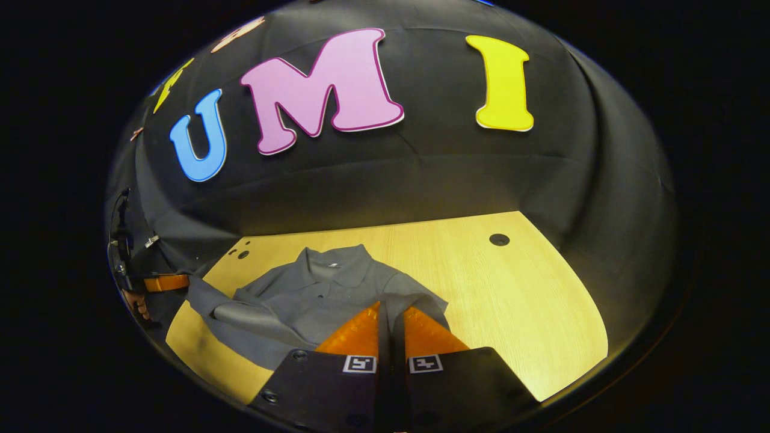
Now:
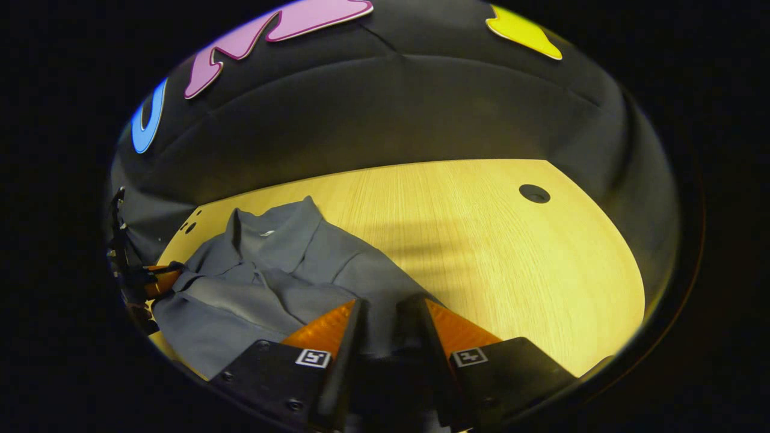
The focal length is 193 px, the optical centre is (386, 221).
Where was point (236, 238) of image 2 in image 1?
[308, 267]
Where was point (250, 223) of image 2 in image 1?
[316, 257]
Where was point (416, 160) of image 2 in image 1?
[424, 219]
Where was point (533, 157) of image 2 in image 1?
[508, 210]
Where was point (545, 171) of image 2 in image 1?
[514, 221]
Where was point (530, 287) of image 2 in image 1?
[483, 290]
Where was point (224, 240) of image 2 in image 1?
[296, 268]
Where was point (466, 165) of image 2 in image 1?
[456, 222]
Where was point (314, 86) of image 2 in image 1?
[363, 173]
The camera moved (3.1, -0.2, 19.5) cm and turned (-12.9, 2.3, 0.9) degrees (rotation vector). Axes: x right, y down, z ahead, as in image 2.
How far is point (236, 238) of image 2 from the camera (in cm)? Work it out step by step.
In image 1: (308, 267)
Lens distortion: too large to triangulate
Depth: about 25.2 cm
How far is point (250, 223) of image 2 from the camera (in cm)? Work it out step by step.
In image 1: (316, 257)
Lens distortion: too large to triangulate
Depth: about 27.3 cm
